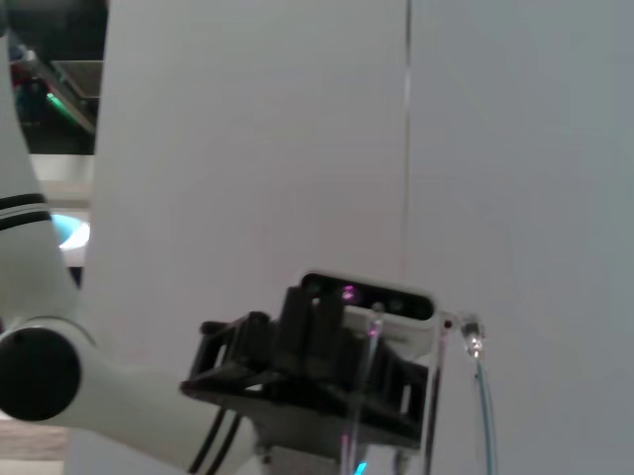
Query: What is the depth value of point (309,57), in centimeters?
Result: 77.5
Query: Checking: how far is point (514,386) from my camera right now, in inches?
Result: 26.9
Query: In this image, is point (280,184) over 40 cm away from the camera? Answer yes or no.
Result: yes
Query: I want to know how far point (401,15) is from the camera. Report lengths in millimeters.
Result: 775
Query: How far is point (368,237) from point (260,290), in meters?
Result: 0.146
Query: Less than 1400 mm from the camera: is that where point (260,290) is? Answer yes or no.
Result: yes
